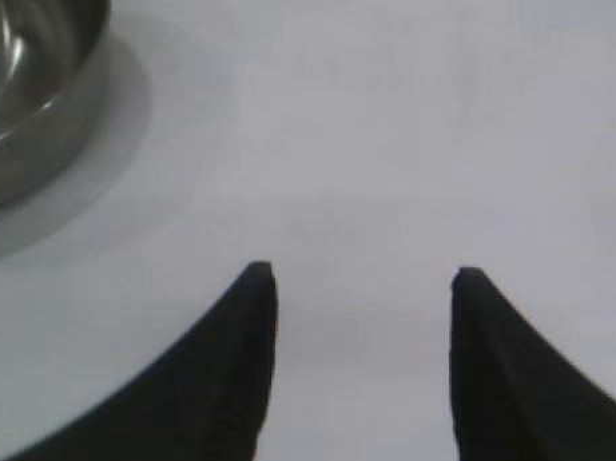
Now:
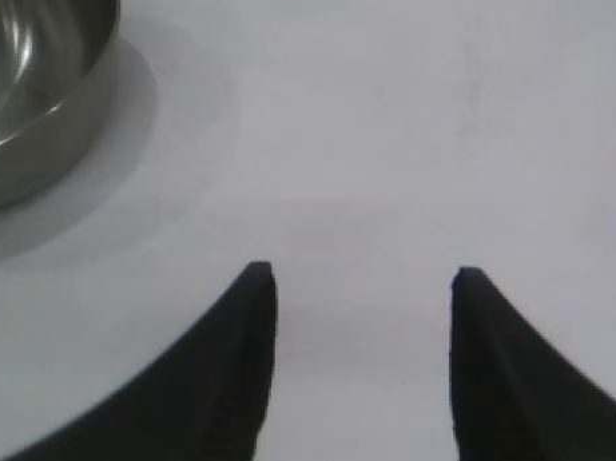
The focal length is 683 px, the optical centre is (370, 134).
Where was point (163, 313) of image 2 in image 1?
[161, 309]
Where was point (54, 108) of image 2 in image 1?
[47, 105]
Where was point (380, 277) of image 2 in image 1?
[377, 270]
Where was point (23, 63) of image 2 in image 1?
[15, 61]
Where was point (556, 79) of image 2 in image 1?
[550, 70]
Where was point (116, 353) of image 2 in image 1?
[115, 350]
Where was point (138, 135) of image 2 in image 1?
[132, 132]
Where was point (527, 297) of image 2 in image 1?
[524, 287]
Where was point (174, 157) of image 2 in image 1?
[169, 153]
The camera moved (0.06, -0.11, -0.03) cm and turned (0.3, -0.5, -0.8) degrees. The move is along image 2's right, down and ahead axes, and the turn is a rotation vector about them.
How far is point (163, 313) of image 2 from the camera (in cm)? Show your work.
Match in image 1: (161, 309)
Lens distortion: small
With the camera's turn undone = (161, 309) rotated by (-0.3, 0.5, 0.8) degrees = (165, 309)
Shift in y = 309 - 313 = -4 px, too small to triangulate
Depth ~ 23.0 cm
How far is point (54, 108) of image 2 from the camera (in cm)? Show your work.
Match in image 1: (47, 105)
Lens distortion: small
With the camera's turn undone = (47, 105) rotated by (-0.3, 0.5, 0.8) degrees = (55, 104)
Shift in y = 104 - 108 = -4 px, too small to triangulate
Depth ~ 21.4 cm
